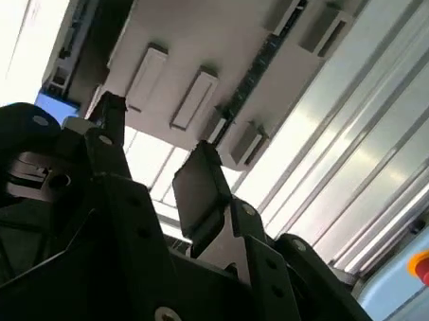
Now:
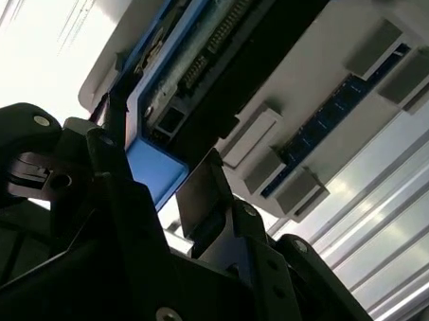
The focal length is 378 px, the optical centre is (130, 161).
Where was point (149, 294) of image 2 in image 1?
on the gripper
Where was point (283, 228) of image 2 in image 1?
[243, 182]
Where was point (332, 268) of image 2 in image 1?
[300, 214]
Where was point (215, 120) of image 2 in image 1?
[93, 71]
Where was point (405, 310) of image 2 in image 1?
[378, 247]
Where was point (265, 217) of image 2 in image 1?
[227, 173]
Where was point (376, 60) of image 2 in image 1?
[283, 16]
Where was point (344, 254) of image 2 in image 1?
[307, 199]
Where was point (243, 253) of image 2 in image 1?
on the gripper
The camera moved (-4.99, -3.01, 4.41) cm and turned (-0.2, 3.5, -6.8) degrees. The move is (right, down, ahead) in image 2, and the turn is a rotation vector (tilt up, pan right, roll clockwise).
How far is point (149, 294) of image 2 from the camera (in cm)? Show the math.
Same point in image 1: it moves with the camera, so can't triangulate
Estimated depth ≈ 6.6 cm
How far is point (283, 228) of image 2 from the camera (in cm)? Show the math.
Same point in image 1: (243, 182)
Lens distortion: small
Without the rotation = (243, 182) rotated by (0.2, -3.5, 6.8) degrees = (215, 192)
Parallax in x = 215 − 283 = -68 px
Pixels from centre = 215 − 130 = 85 px
Depth = (focal length × move right − pixels from centre × move ahead) / parallax = (378 × (-4.99) − 85 × 4.41) / (-68) = (-1886.22 − 374.85) / (-68) = -2261.07 / (-68) = 33.3 cm
